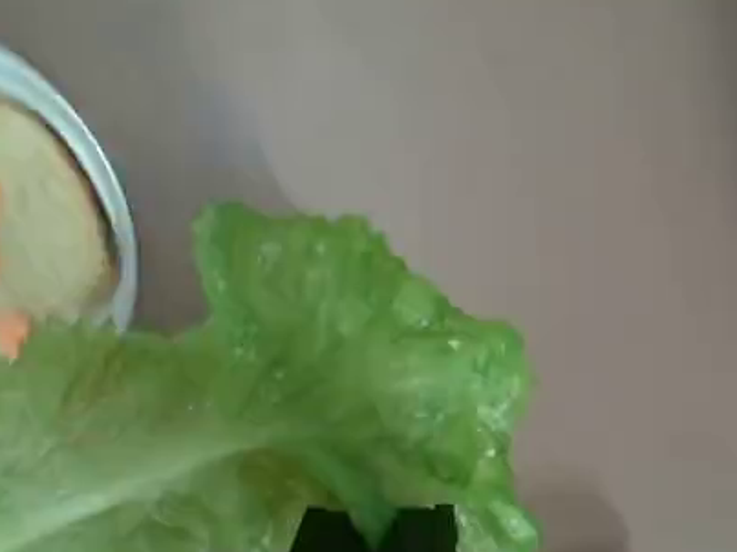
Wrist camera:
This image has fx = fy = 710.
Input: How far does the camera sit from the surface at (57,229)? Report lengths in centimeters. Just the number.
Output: 31.1
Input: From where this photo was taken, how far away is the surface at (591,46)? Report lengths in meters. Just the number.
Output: 0.353
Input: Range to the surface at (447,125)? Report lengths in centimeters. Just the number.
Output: 34.9
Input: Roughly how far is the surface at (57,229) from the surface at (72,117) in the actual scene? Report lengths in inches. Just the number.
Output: 1.8
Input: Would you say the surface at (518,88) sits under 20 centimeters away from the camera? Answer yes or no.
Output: No.
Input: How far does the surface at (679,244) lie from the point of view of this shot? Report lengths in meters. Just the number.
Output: 0.376
